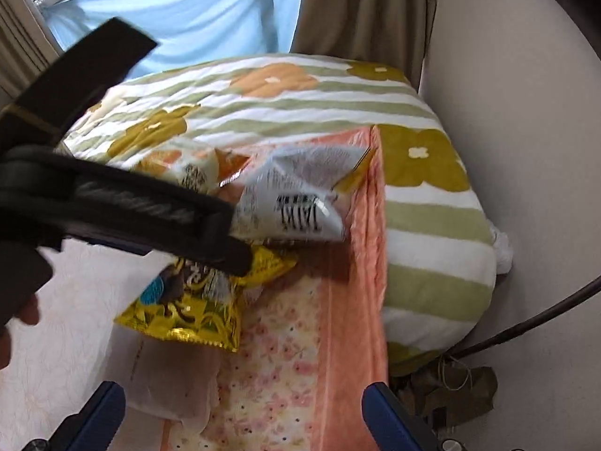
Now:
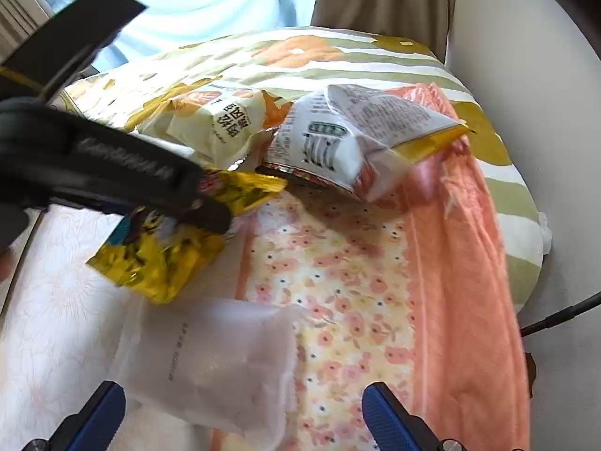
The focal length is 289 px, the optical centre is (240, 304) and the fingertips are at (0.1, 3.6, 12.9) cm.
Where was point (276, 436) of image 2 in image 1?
[204, 425]
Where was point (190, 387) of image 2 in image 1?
[145, 387]
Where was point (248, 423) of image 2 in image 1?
[183, 414]
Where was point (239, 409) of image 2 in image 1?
[178, 404]
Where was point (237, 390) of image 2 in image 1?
[176, 390]
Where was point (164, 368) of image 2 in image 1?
[127, 372]
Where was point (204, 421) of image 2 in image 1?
[155, 413]
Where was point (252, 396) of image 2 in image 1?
[186, 394]
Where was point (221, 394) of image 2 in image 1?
[166, 393]
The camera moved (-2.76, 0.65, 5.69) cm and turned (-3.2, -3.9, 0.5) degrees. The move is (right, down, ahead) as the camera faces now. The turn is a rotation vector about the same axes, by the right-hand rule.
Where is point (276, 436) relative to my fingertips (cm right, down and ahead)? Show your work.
In image 1: (204, 425)
Lens distortion: too large to triangulate
Depth by eye: about 13.3 cm
Right of the camera: about 1.8 cm
Down from the camera: about 6.6 cm
From the fingertips = (right, down, depth) - fingertips = (1.8, 6.6, 13.3) - (0.1, 3.6, 12.9) = (1.7, 3.0, 0.4) cm
Is that point where the fingertips would close? no
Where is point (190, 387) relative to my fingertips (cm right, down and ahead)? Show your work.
In image 1: (145, 387)
Lens distortion: too large to triangulate
Depth by eye: about 13.8 cm
Right of the camera: about -2.5 cm
Down from the camera: about 4.2 cm
From the fingertips = (right, down, depth) - fingertips = (-2.5, 4.2, 13.8) - (0.1, 3.6, 12.9) = (-2.6, 0.6, 0.9) cm
Is that point where the fingertips would close? maybe
